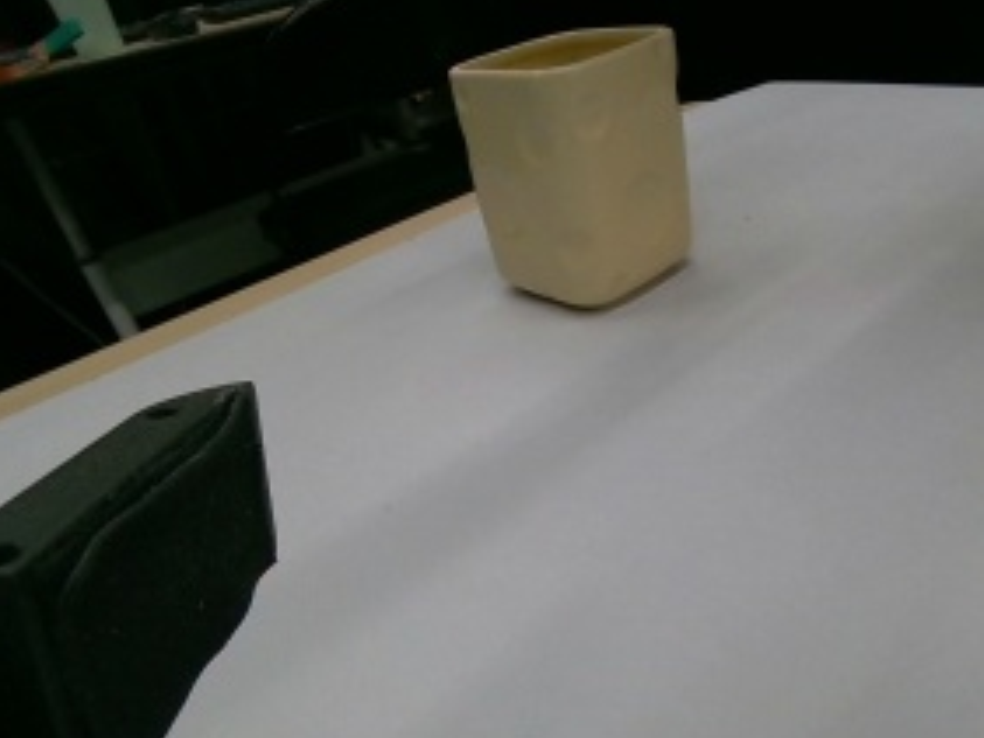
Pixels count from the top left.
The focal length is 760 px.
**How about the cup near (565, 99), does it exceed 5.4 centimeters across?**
Yes.

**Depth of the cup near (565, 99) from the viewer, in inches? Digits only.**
12.1

